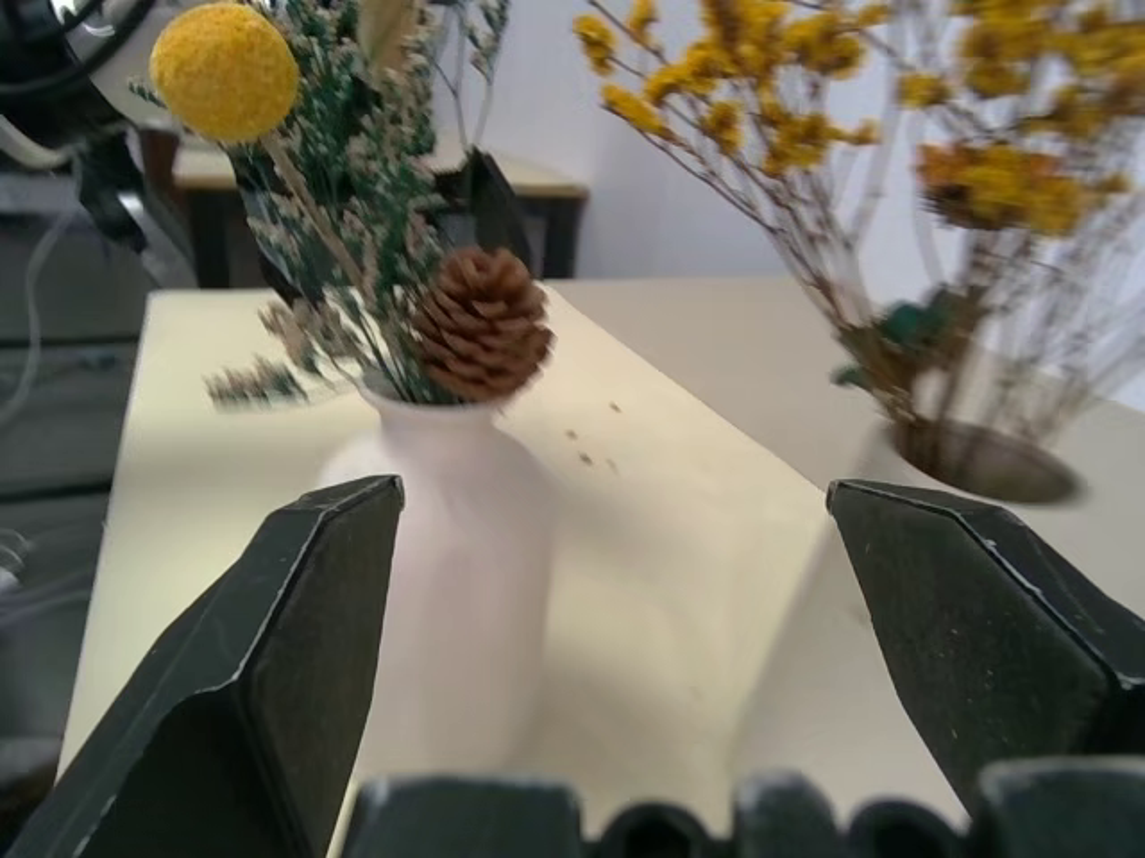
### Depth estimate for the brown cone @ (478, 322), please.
around 187 mm

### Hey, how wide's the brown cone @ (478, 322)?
around 37 mm

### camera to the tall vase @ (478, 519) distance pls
around 205 mm

